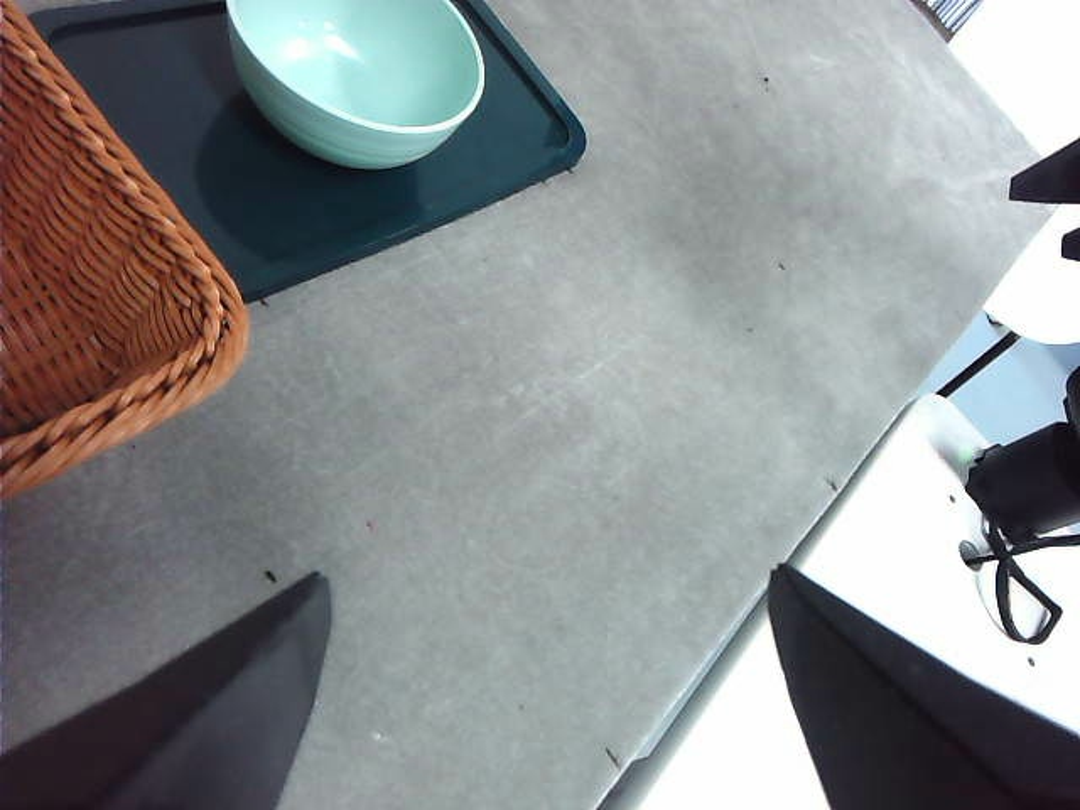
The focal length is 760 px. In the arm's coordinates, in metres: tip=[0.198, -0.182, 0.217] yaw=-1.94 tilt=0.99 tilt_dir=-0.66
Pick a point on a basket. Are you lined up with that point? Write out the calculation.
Basket: pixel (102, 287)
Spot straight below the gripper: (338, 762)
Offset right in the picture ≈ -0.115 m
Offset up in the picture ≈ 0.148 m
Picture right, in the arm's axes = (cos(yaw), sin(yaw)) = (cos(-1.94), sin(-1.94)) = (-0.361, -0.933)
Picture up, in the arm's axes = (-sin(yaw), cos(yaw)) = (0.933, -0.361)
Move = offset right · picture right + offset up · picture up = -0.115 · (-0.361, -0.933) + 0.148 · (0.933, -0.361) = (0.180, 0.054) m
Target = tip + move = (0.198, -0.182) + (0.180, 0.054) = (0.378, -0.128) m
Length of the move = √(0.180² + 0.054²) = 0.188 m
Lined up (within 0.02 m)? 0.188 ≥ 0.02, so no
